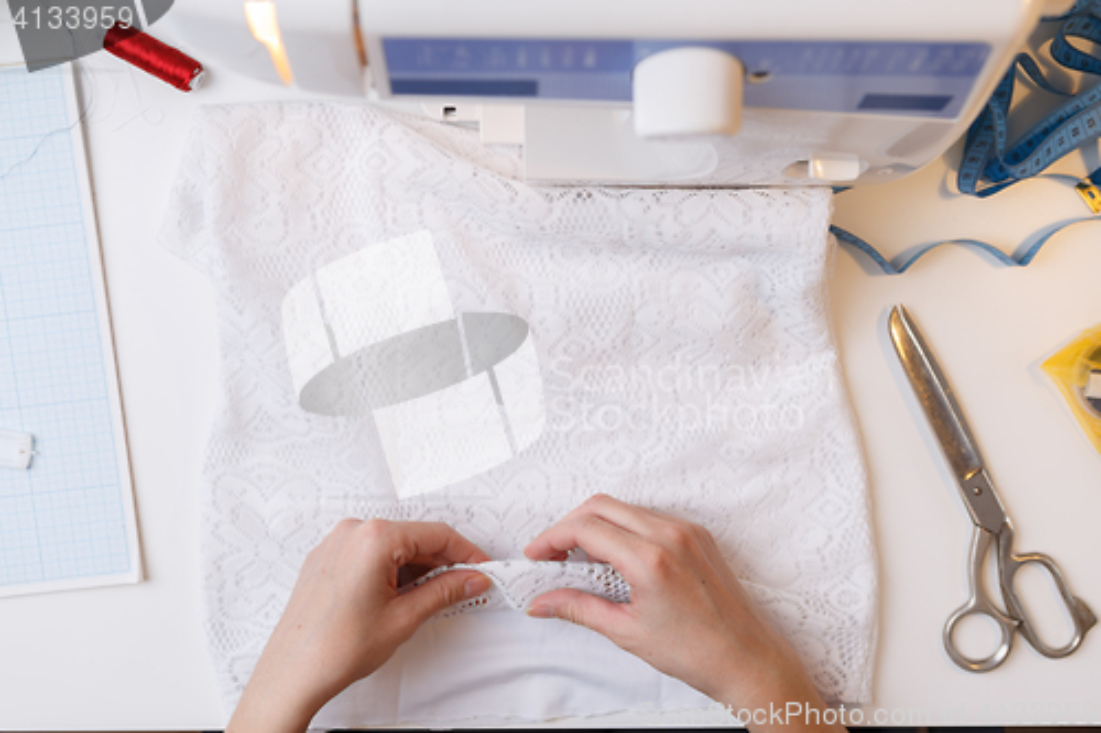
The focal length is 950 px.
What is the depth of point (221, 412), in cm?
54.4
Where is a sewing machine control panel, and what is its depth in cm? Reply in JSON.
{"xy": [762, 73], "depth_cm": 38.4}
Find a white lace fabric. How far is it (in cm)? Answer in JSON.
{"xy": [619, 388], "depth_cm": 55.4}
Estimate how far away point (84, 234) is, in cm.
55.3
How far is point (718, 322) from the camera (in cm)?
54.4
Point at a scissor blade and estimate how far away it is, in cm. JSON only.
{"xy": [945, 421], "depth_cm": 54.8}
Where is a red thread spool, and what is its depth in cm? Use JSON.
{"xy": [155, 58], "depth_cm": 53.9}
